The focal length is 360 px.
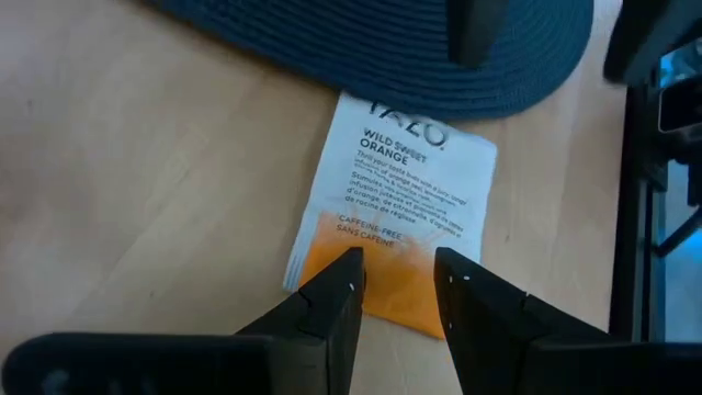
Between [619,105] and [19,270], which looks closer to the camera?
[19,270]

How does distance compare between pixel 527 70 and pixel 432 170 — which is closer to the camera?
pixel 432 170

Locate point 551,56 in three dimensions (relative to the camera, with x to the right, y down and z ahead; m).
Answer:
(0.091, -0.067, 0.163)

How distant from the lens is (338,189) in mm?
100

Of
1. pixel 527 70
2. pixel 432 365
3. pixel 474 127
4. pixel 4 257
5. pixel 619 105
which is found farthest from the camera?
pixel 619 105

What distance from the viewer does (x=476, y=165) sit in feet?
0.399

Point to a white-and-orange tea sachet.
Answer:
[400, 180]

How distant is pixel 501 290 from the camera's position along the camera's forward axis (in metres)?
0.073

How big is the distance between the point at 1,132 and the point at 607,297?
193mm

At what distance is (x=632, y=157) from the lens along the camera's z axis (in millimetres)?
172

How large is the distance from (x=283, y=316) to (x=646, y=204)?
0.598 ft

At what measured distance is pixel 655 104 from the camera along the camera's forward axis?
184 mm

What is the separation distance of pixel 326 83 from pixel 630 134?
0.532 feet

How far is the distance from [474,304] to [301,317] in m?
0.036

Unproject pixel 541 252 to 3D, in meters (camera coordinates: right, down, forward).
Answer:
(0.067, 0.018, 0.125)

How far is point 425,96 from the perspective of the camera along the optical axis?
0.391ft

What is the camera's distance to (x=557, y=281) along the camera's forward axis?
125mm

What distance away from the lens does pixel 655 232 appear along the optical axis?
6.42 inches
